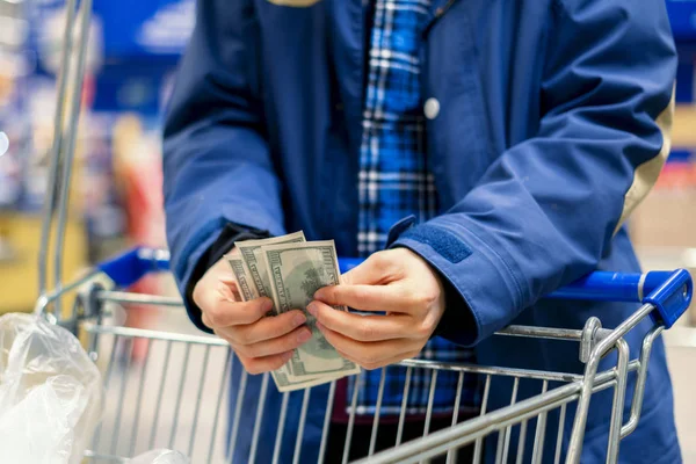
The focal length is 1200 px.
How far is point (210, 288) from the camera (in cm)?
124.4
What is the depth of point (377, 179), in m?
1.42
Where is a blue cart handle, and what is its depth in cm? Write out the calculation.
Location: (585, 290)
Opposite edges: (102, 262), (691, 290)
Size in the image = sqrt((691 - 102)**2 + (290 - 262)**2) = 590 px
Actual size ~ 61.4 cm
Depth = focal length * actual size / size in the image = 1200 * 61.4 / 590 = 124.9 cm
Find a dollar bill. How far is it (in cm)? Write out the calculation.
Location: (298, 294)
Opposite edges: (295, 244), (325, 381)
Size in the image = sqrt((325 - 295)**2 + (381 - 244)**2) = 140 px
Actual size ~ 13.9 cm
Depth = focal length * actual size / size in the image = 1200 * 13.9 / 140 = 119.1 cm
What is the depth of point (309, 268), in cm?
117.6
